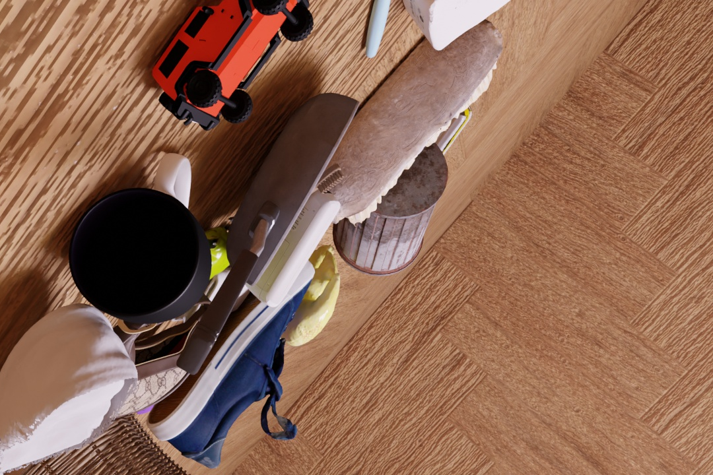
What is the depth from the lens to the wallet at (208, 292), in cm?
69.1
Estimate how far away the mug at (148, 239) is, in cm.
42.5
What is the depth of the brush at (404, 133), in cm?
66.4
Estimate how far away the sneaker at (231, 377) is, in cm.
73.6
